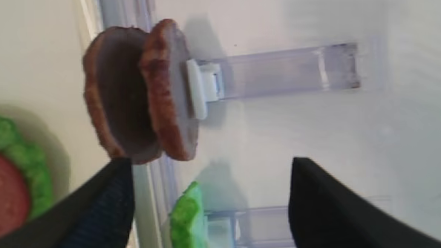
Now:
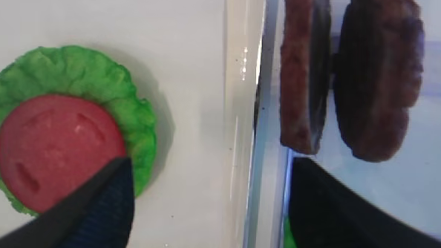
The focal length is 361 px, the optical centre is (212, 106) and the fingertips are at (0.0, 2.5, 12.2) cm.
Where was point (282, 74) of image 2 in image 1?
[89, 112]
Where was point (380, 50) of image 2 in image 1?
[145, 84]
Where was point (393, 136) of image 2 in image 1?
[173, 142]
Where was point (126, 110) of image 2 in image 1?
[19, 152]
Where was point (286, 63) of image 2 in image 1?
[89, 104]
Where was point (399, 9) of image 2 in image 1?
[150, 54]
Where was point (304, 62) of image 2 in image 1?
[96, 102]
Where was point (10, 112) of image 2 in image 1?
out of view
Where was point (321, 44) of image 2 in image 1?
[129, 81]
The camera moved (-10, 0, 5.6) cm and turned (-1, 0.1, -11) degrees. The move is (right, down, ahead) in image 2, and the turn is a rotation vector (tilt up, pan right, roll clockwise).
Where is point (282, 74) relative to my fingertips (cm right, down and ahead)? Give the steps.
Same point in image 1: (89, 112)
Lens distortion: small
Corrected for the turn = (89, 112) rotated by (1, -0.1, 11) degrees = (90, 82)
Disparity in x = 90 - 282 = -192 px
Pixels from centre = 90 - 212 = -122 px
Depth = (focal length * move right - pixels from centre * move ahead) / disparity = (361 * (-10) - (-122) * 5.6) / (-192) = (-3610 - (-683.2)) / (-192) = -2926.8 / (-192) = 15.2 cm
Right of the camera = (x - centre x) * depth / focal length = (282 - 212) * 15.2 / 361 = 2.9 cm
Down from the camera = (y - centre y) * depth / focal length = (74 - 106) * 15.2 / 361 = -1.3 cm
From the fingertips = (right, down, depth) - fingertips = (2.9, -1.3, 15.2) - (0.0, 2.5, 12.2) = (2.9, -3.8, 3.0) cm
If I closed now, would that point be between the fingertips? no
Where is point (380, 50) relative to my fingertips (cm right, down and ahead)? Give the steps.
Same point in image 1: (145, 84)
Lens distortion: small
Corrected for the turn = (145, 84) rotated by (1, -0.1, 11) degrees = (150, 65)
Disparity in x = 150 - 380 = -230 px
Pixels from centre = 150 - 212 = -62 px
Depth = (focal length * move right - pixels from centre * move ahead) / disparity = (361 * (-10) - (-62) * 5.6) / (-230) = (-3610 - (-347.2)) / (-230) = -3262.8 / (-230) = 14.2 cm
Right of the camera = (x - centre x) * depth / focal length = (380 - 212) * 14.2 / 361 = 6.6 cm
Down from the camera = (y - centre y) * depth / focal length = (50 - 106) * 14.2 / 361 = -2.2 cm
From the fingertips = (right, down, depth) - fingertips = (6.6, -2.2, 14.2) - (0.0, 2.5, 12.2) = (6.6, -4.7, 2.0) cm
If I closed now, would that point be between the fingertips? no
